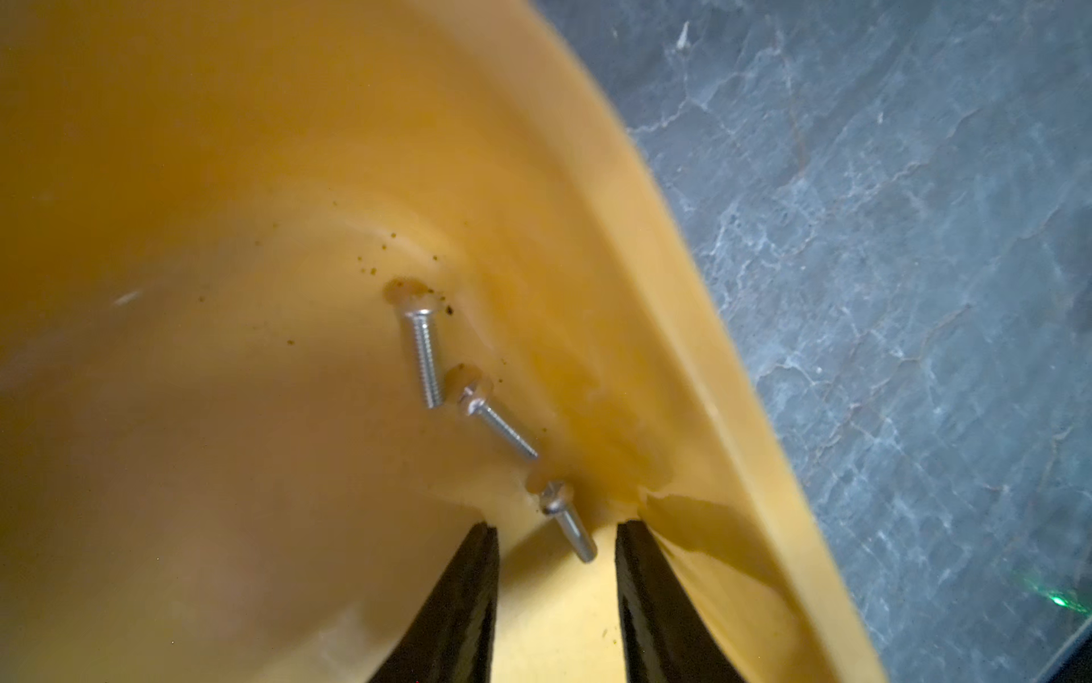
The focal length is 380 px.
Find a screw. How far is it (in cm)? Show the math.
Location: (555, 499)
Opposite edges: (549, 482), (582, 561)
Span in pixels = sqrt((582 - 549)**2 + (561 - 482)**2) = 86 px
Actual span ~ 2.4 cm
Depth = focal length * actual span / span in pixels = 380 * 2.4 / 86 = 10.6 cm
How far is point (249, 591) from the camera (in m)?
0.085
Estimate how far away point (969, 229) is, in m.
0.140
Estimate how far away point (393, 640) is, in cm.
9.5
